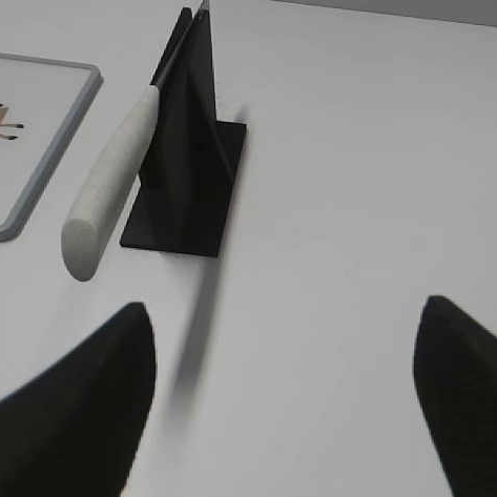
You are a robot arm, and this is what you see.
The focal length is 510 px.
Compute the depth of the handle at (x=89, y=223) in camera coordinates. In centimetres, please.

Estimated at 24.6 cm.

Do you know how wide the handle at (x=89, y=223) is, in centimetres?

The handle at (x=89, y=223): about 2.1 cm.

